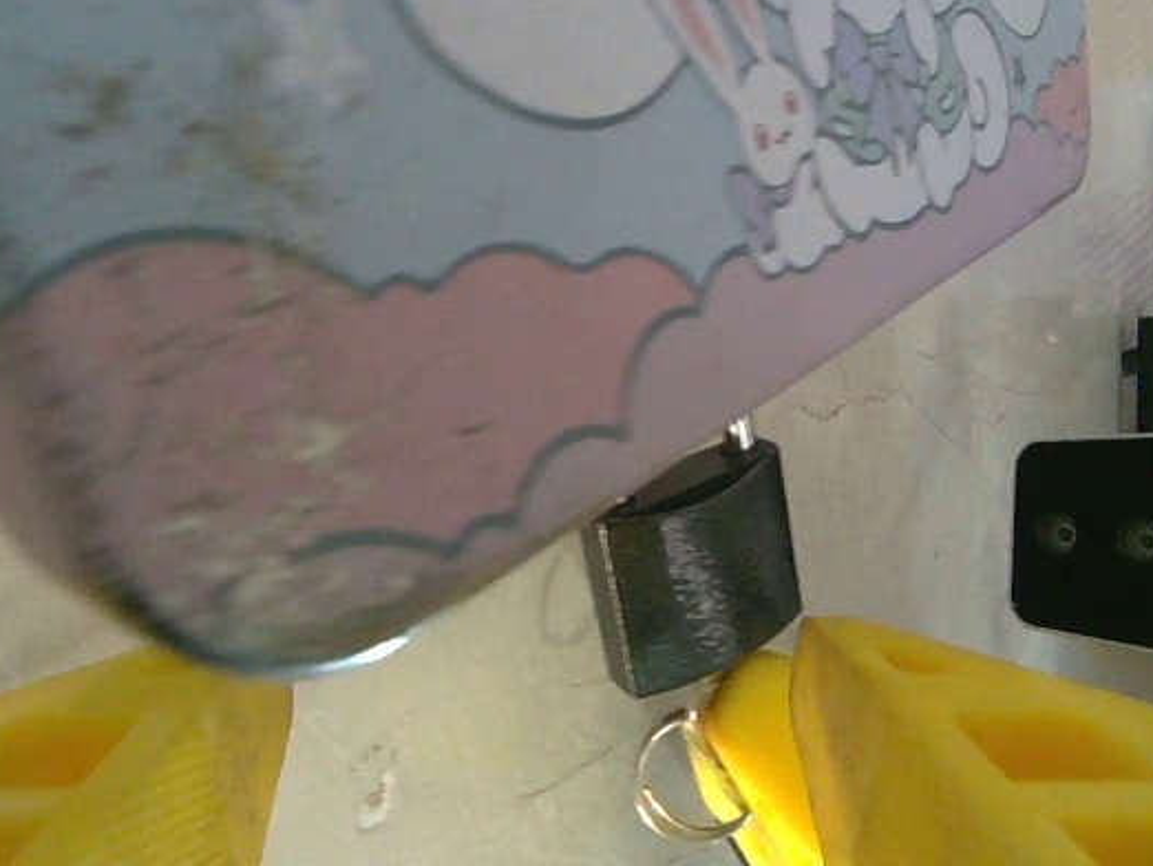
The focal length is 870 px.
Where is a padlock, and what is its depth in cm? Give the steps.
Pixel: (690, 562)
Edges: (604, 635), (785, 508)
Size in pixels = sqrt((785 - 604)**2 + (635 - 508)**2) = 221 px
Actual size ~ 3.3 cm
Depth = focal length * actual size / size in pixels = 870 * 3.3 / 221 = 13.0 cm
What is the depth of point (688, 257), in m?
0.08
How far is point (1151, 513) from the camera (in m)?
0.17
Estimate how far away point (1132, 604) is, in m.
0.17
